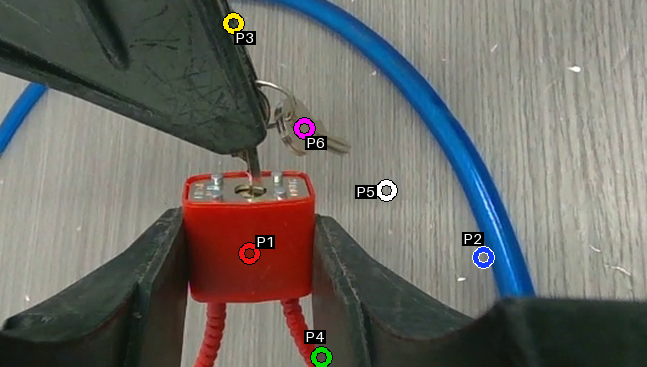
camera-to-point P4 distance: 121mm
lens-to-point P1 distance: 132mm
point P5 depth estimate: 249mm
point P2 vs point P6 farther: point P2
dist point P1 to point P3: 56mm
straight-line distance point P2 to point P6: 121mm
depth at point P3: 112mm
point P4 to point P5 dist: 136mm
